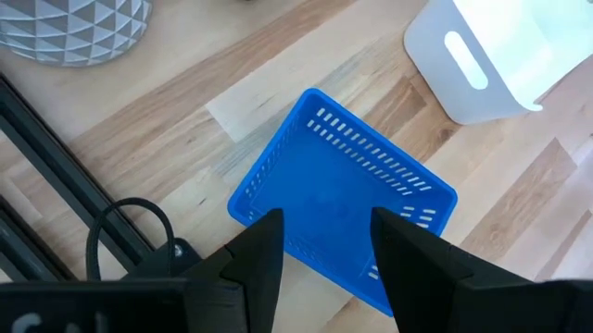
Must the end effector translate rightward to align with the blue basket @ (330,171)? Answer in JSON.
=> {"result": true}
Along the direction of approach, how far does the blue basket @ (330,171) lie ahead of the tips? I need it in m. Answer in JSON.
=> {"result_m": 0.168}
